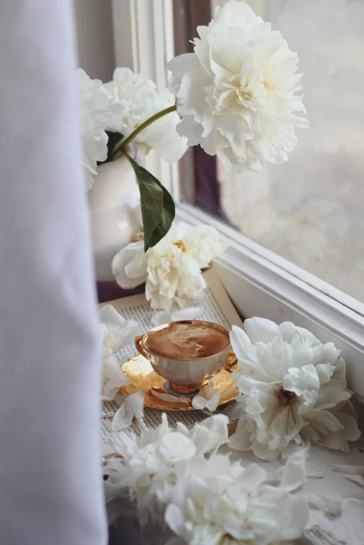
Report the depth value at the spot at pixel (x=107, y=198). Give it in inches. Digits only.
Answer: 45.8
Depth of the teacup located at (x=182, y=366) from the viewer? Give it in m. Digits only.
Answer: 0.929
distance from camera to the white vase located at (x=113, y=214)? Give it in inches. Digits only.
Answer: 46.1
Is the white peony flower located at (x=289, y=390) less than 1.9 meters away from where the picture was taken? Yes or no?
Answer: yes
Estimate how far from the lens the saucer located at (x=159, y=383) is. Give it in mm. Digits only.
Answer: 988
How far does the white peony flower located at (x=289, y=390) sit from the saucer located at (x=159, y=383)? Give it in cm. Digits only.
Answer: 17.2
